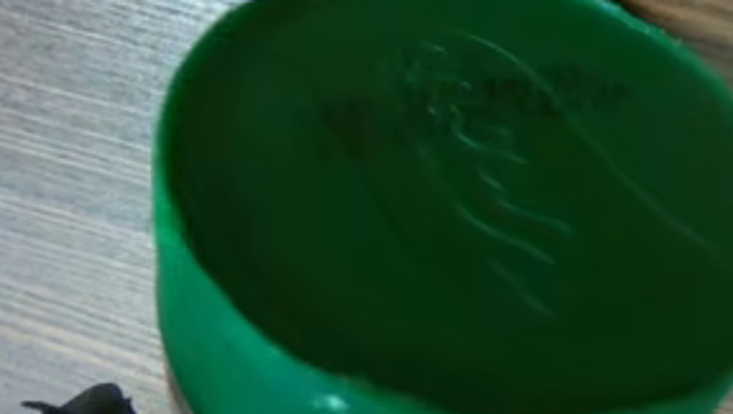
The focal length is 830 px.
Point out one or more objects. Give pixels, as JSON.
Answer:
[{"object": "glass jar", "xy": [466, 228]}]

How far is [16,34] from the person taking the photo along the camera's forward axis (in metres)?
0.152

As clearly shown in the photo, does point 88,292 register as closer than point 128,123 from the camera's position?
No

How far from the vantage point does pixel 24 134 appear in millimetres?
172

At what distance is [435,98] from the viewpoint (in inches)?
3.60

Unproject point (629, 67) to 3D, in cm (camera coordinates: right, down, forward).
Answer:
(3.2, -1.7, 9.8)

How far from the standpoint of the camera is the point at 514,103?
0.092 m

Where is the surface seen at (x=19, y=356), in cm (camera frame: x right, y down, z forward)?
(-9.0, 3.9, 24.3)

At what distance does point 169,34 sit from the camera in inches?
5.47

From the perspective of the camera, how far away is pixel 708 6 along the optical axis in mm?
100

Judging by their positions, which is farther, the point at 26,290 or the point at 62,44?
the point at 26,290

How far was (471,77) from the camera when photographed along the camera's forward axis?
9.3 cm

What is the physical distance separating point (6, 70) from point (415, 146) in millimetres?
101

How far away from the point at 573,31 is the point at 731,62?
0.079ft

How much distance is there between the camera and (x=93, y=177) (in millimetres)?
174

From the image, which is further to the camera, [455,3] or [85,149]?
[85,149]

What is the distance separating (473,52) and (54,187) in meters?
0.114

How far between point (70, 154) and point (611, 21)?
0.112 meters
